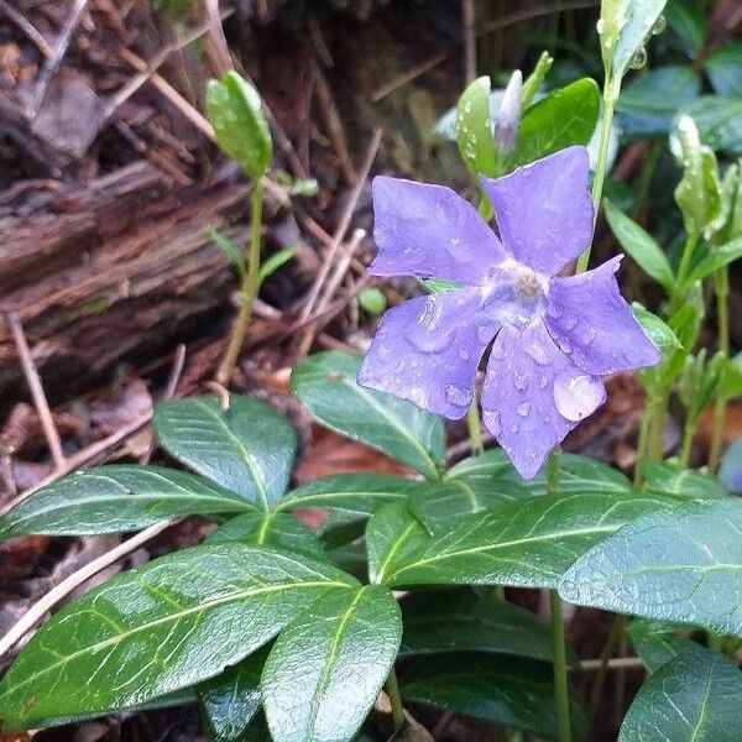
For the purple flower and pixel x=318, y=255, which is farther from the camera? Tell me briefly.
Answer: Farther: pixel x=318, y=255
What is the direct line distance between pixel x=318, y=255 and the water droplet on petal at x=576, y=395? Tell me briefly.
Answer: Roughly 111 millimetres in a straight line.
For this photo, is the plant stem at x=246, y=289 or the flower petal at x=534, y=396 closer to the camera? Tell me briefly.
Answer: Pretty sure it's the flower petal.
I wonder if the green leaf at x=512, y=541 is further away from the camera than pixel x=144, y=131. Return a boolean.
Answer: False
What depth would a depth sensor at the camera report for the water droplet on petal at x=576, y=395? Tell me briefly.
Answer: Roughly 145 millimetres from the viewpoint.
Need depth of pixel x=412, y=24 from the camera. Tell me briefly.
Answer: Approximately 274 millimetres.
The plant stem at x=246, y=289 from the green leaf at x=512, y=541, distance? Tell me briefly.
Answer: About 79 millimetres apart.
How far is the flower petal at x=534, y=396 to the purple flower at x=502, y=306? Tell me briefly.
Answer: The distance is about 12 millimetres.
